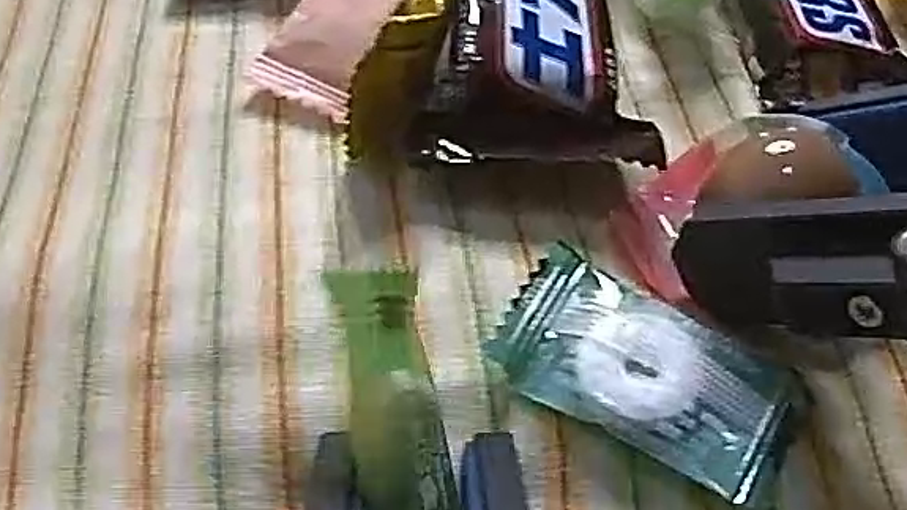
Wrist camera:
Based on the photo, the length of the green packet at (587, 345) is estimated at 4.5 centimetres.
